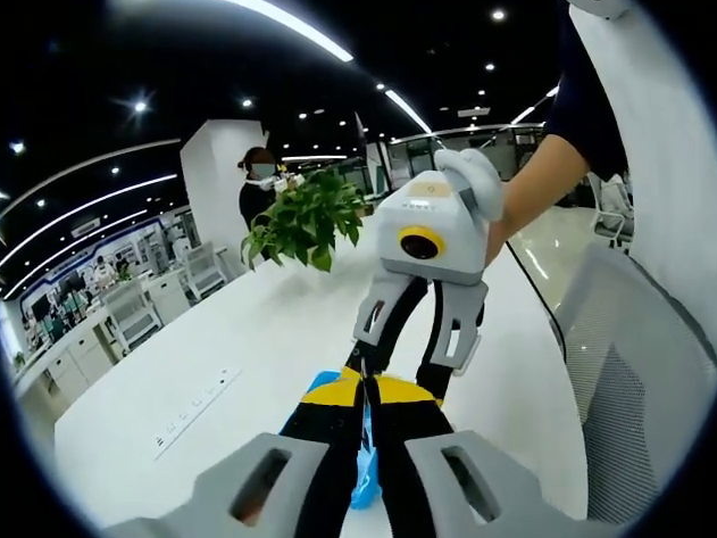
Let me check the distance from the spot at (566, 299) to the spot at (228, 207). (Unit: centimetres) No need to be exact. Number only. 334
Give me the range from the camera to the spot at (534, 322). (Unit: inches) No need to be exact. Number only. 13
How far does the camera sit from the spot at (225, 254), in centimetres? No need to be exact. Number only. 280
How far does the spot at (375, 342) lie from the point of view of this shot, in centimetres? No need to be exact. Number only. 17
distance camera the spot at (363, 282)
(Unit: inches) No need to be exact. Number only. 28
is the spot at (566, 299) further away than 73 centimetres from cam no
